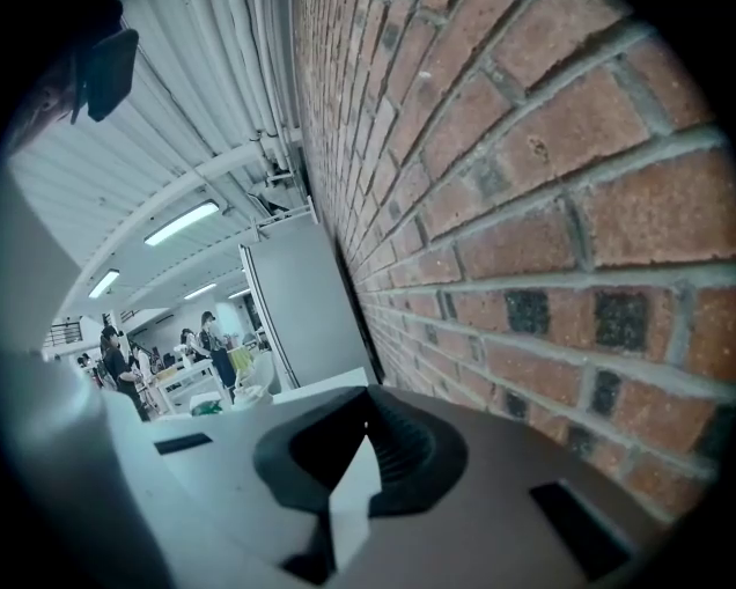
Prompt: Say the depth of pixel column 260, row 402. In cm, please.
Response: 31.5 centimetres

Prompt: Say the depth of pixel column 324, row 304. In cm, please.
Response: 103.5 centimetres

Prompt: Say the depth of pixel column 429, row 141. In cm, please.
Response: 15.2 centimetres

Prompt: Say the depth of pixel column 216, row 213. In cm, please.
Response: 216.4 centimetres

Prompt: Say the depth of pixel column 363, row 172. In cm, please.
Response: 35.2 centimetres

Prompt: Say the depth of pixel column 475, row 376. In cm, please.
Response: 21.2 centimetres

